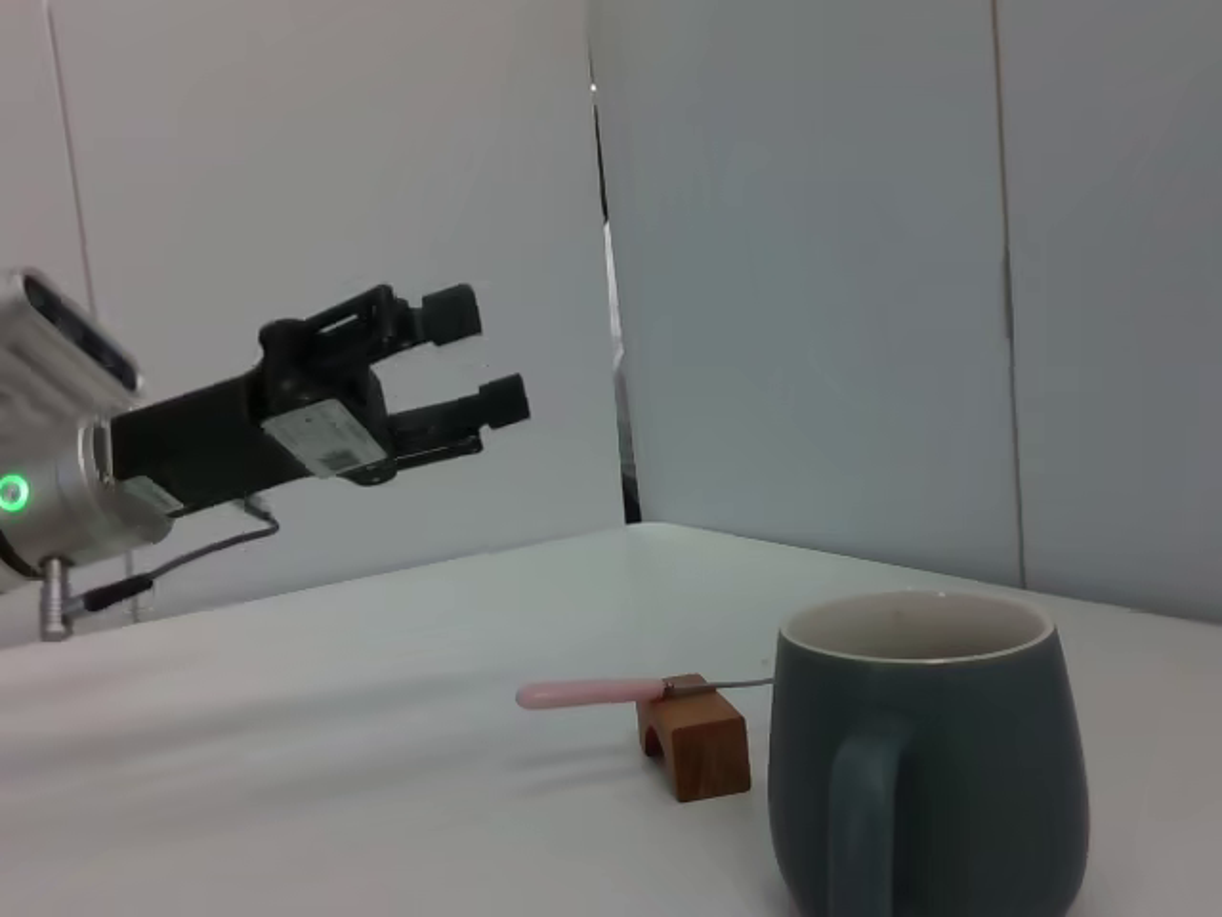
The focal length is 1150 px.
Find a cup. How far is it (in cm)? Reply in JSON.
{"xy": [927, 772], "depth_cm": 29.9}
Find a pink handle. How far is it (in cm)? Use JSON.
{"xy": [545, 696], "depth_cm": 46.0}
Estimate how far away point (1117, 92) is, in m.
0.599
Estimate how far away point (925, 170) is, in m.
0.719
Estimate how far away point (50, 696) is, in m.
0.663
